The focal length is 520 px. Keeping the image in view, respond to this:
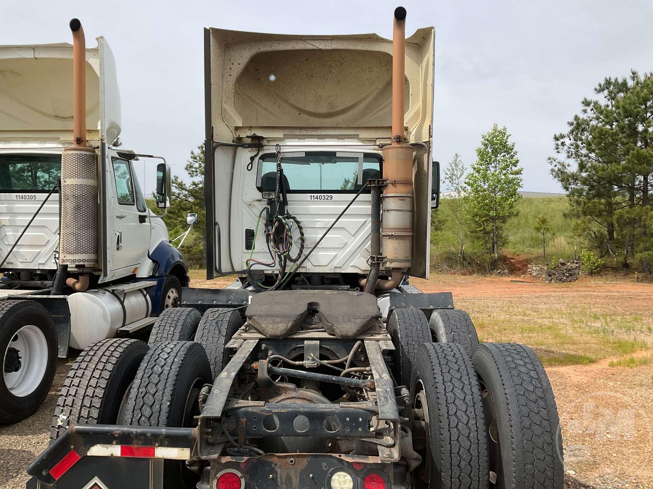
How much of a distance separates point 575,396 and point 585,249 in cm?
1929

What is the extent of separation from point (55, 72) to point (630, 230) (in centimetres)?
2122

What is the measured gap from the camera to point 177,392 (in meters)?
2.88

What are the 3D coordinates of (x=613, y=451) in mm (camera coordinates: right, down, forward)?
(2317, 1677, 4184)

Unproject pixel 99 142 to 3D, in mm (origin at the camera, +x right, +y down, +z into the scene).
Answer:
(-2988, -1341, 6812)

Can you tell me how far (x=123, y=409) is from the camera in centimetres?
294

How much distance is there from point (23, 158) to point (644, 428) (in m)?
7.73

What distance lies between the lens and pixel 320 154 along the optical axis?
612 cm

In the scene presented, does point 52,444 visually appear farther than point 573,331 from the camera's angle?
No

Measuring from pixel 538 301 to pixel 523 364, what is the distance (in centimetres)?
1228

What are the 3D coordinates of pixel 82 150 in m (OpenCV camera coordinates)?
(-2.82, -1.09, 6.00)

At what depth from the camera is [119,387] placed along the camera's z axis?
295 centimetres

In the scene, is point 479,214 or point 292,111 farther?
point 479,214

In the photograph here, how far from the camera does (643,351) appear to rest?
26.0 feet

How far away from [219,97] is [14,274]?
3790 millimetres

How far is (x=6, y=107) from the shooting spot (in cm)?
718

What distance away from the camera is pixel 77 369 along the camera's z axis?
2949 millimetres

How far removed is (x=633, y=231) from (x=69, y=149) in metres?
21.4

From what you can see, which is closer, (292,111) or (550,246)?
(292,111)

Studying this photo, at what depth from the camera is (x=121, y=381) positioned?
2.97m

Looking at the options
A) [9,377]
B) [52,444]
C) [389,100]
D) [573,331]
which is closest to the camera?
[52,444]

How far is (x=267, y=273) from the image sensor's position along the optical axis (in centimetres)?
606

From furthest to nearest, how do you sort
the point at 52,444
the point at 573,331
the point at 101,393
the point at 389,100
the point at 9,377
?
the point at 573,331, the point at 389,100, the point at 9,377, the point at 101,393, the point at 52,444
